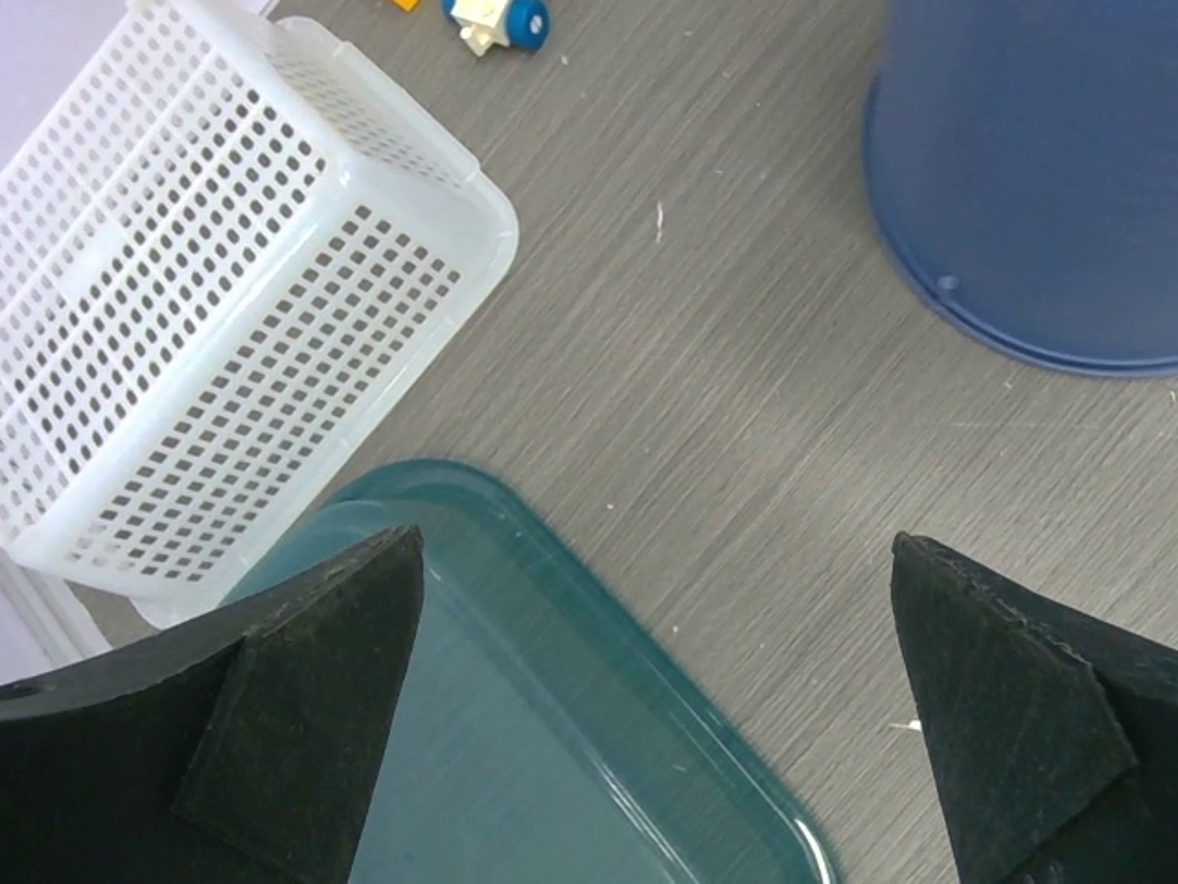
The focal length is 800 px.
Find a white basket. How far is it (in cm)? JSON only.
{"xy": [230, 249], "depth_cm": 38.9}
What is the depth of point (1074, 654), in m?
0.09
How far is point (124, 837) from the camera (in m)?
0.07
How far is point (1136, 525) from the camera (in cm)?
35.9
